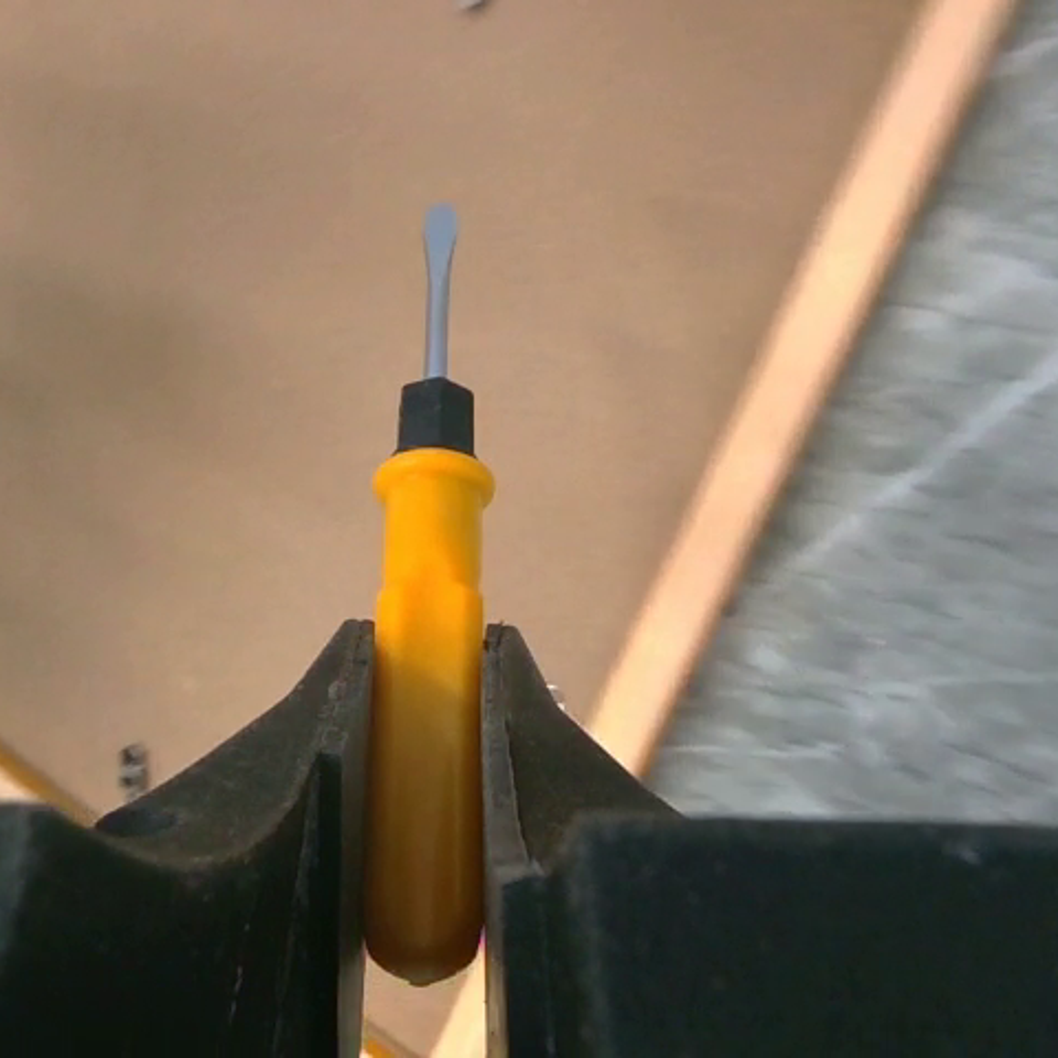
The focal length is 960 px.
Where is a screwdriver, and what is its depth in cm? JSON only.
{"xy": [433, 486], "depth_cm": 14.5}
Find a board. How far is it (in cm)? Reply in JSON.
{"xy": [31, 351], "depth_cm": 32.1}
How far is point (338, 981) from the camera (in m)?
0.086
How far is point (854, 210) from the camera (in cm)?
21.6
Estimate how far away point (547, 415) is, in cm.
25.2
